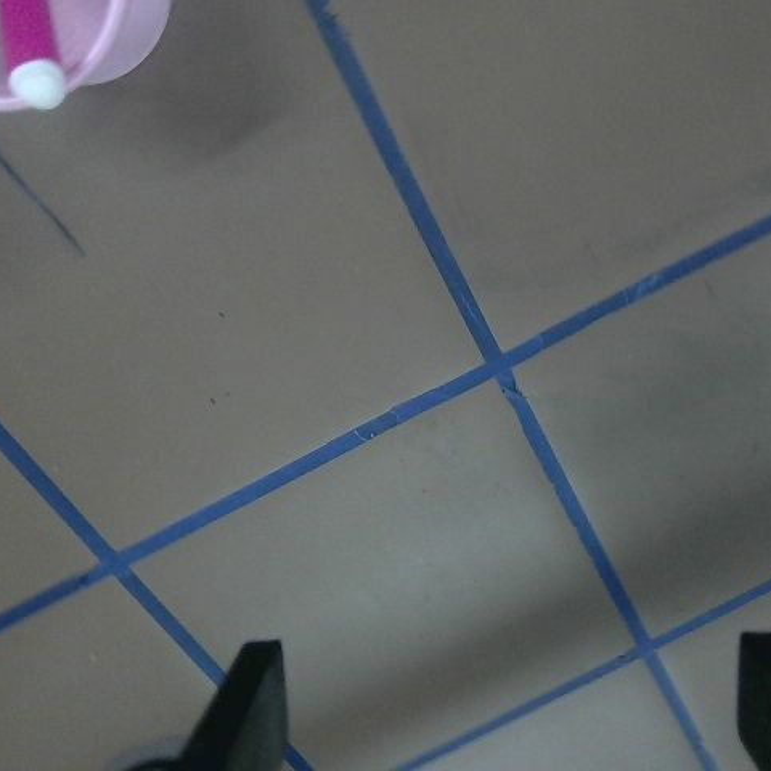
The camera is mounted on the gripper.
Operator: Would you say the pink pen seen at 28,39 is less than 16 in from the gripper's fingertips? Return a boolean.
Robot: true
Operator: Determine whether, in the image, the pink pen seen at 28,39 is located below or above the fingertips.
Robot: above
